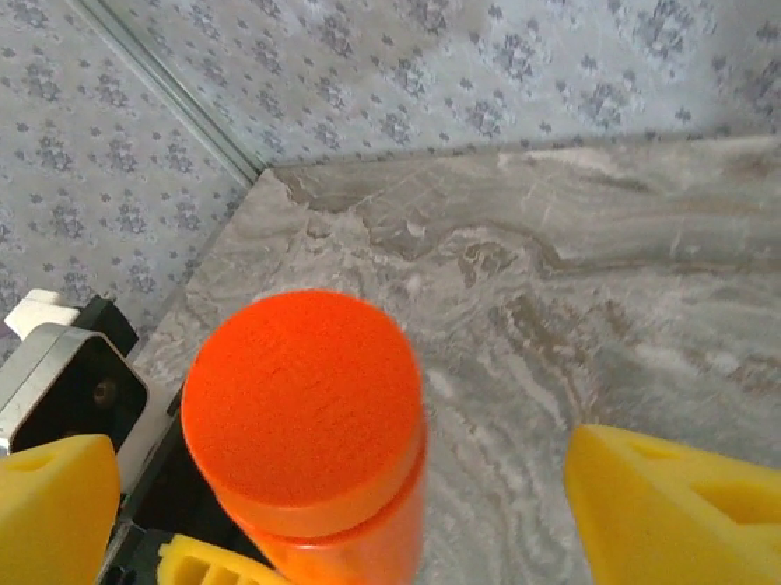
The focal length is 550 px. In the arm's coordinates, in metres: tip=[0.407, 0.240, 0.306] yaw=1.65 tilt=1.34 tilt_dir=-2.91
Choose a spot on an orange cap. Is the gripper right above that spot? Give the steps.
Orange cap: pixel (303, 406)
Where the gripper would land: (362, 473)
Offset right in the picture ≈ -0.009 m
Offset up in the picture ≈ 0.014 m
Picture right, in the arm's axes = (cos(yaw), sin(yaw)) = (cos(1.65), sin(1.65)) = (-0.079, 0.997)
Picture up, in the arm's axes = (-sin(yaw), cos(yaw)) = (-0.997, -0.079)
Move = offset right × picture right + offset up × picture up = -0.009 × (-0.079, 0.997) + 0.014 × (-0.997, -0.079) = (-0.013, -0.010) m
Target = tip + move = (0.407, 0.240) + (-0.013, -0.010) = (0.394, 0.230) m
Length of the move = √((-0.013)² + (-0.010)²) = 0.016 m
Lined up (within 0.02 m)? 0.016 < 0.02, so yes
